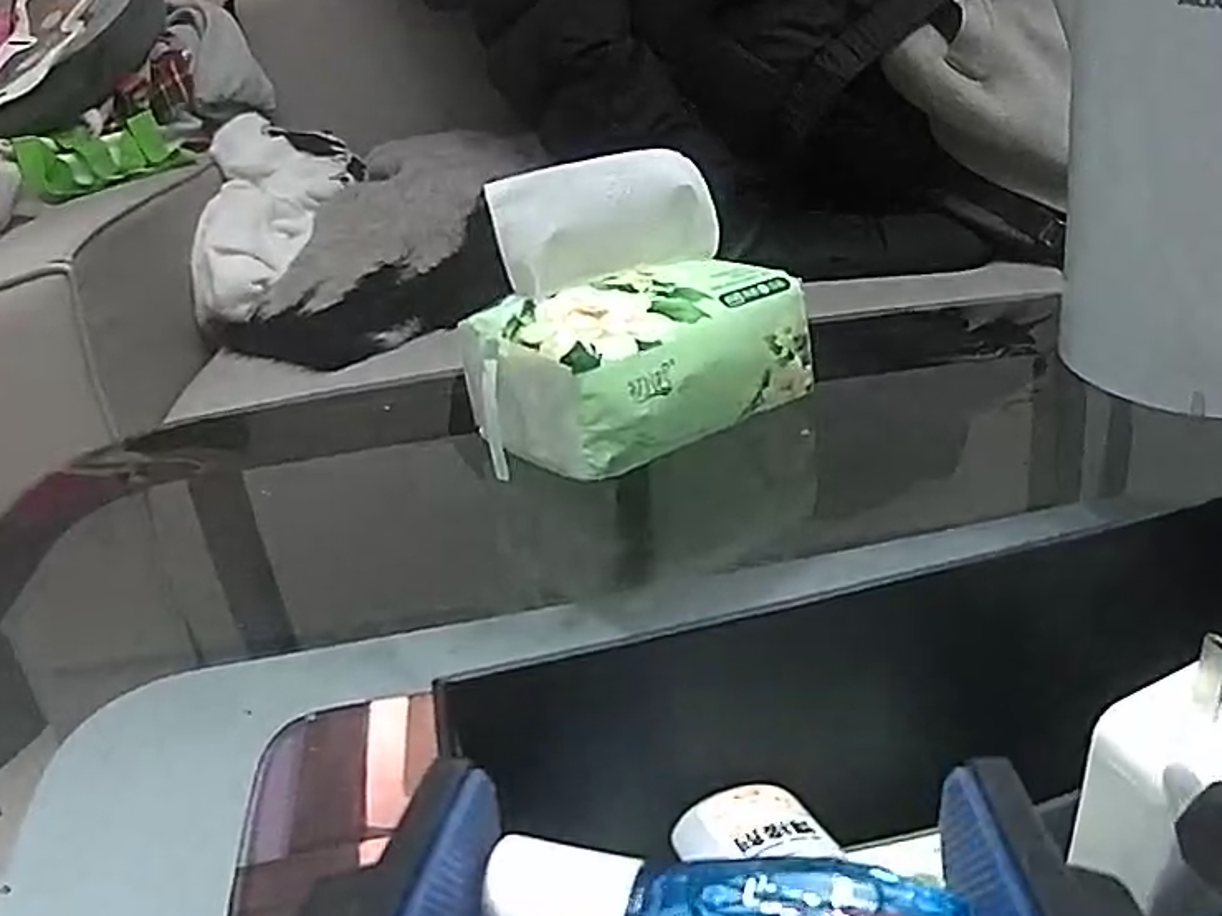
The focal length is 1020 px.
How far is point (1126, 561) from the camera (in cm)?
19.1
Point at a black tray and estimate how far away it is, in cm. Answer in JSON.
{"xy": [863, 612], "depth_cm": 17.8}
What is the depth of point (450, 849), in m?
0.101
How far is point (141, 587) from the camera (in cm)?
35.6
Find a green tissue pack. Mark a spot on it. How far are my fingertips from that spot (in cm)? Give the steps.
Where the fingertips would meet: at (721, 784), depth ≈ 13.1 cm
Green tissue pack: at (639, 353), depth ≈ 36.7 cm
Forward = object depth - fingertip depth = 36.7 - 13.1 = 23.6 cm
Right of the fingertips ≈ -3.0 cm
Down from the fingertips ≈ -9.6 cm
Total distance = √(forward² + right² + down²) = √(23.6² + (-3.0)² + (-9.6)²) = 25.7 cm
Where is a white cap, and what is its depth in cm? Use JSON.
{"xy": [563, 900], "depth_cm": 10.8}
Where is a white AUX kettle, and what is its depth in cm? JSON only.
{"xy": [1217, 147], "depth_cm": 35.8}
